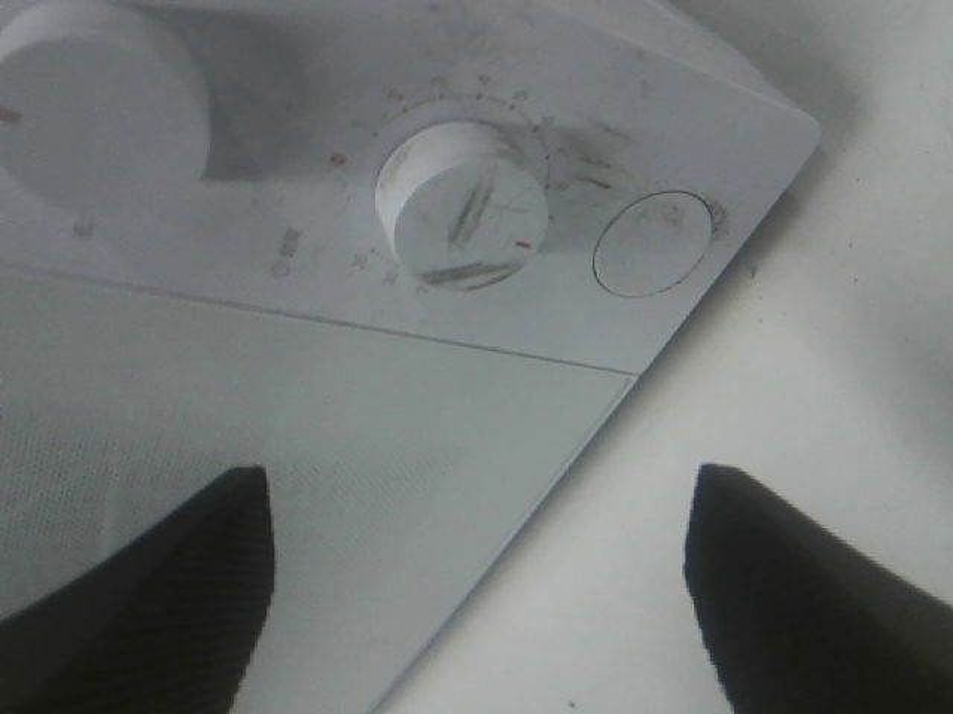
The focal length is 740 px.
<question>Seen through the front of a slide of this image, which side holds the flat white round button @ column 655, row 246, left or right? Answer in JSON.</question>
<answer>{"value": "right"}</answer>
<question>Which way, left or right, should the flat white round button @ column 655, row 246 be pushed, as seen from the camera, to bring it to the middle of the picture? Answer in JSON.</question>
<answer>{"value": "left"}</answer>
